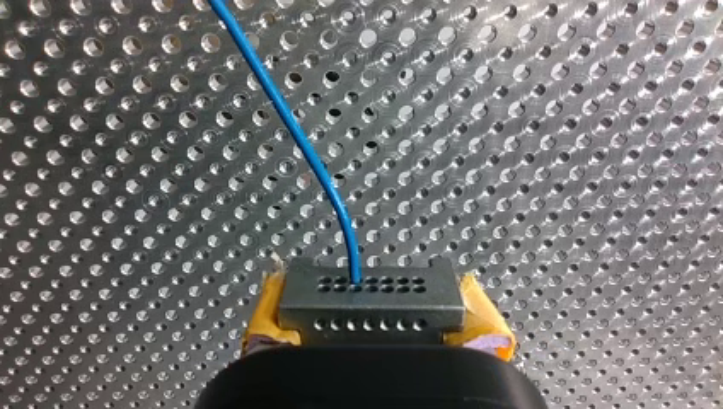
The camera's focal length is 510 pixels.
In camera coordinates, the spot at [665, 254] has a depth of 13.1 inches.
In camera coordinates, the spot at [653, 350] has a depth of 14.9 inches.
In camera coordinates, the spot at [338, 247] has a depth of 13.0 inches.
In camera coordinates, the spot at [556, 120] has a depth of 11.2 inches.
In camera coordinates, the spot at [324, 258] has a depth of 13.1 inches.
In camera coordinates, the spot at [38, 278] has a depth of 13.4 inches.
